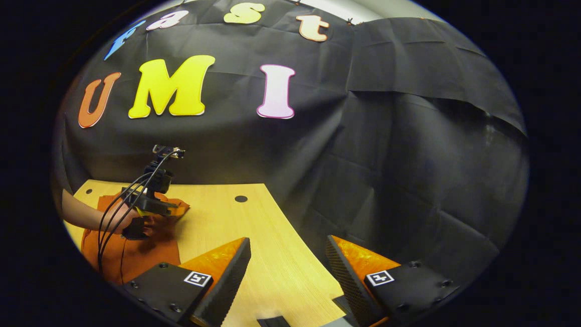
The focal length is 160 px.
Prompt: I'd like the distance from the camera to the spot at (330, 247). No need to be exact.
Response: approximately 5 inches

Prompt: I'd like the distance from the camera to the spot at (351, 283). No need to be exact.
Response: approximately 3 inches

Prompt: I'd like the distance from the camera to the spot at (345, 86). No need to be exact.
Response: approximately 33 inches

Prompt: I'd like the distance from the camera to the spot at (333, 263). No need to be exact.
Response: approximately 4 inches

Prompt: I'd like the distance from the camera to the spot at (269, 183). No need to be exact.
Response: approximately 34 inches

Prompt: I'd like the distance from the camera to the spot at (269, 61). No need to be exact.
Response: approximately 26 inches

